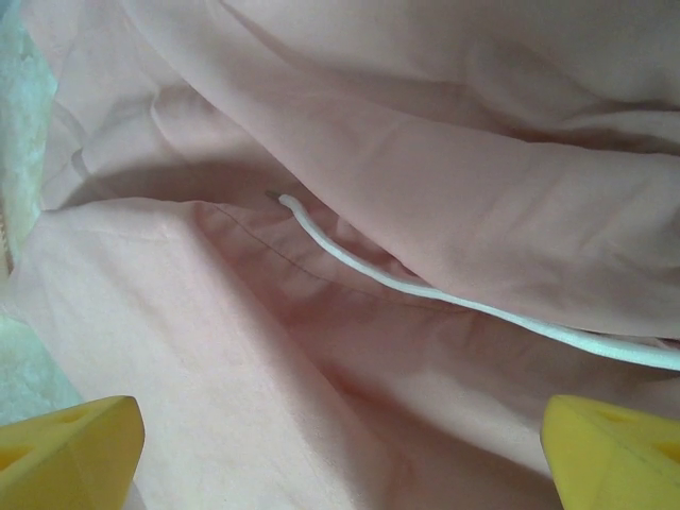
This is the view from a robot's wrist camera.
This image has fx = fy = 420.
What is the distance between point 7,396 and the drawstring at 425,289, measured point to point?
about 56.4 centimetres
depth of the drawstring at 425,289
about 15.8 centimetres
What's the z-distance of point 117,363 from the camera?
about 23.0 centimetres
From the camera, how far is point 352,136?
about 16.3 centimetres
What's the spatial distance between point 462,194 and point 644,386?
about 8.4 centimetres
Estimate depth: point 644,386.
about 13.1 centimetres
